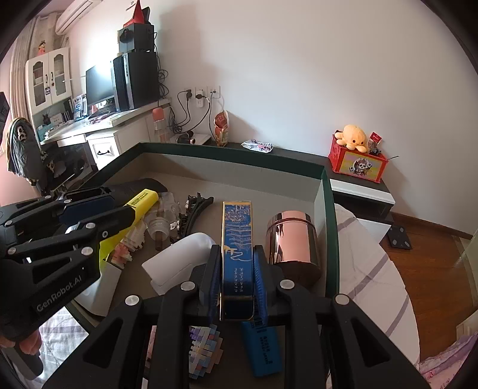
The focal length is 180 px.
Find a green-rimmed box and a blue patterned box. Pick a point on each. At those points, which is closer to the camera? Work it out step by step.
Green-rimmed box: pixel (279, 180), depth ≈ 22.6 cm
Blue patterned box: pixel (238, 264), depth ≈ 10.2 cm
Depths: 10.2 < 22.6
Closer to the camera: blue patterned box
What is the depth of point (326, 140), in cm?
101.2
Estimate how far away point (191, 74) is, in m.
0.952
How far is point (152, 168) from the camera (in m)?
0.279
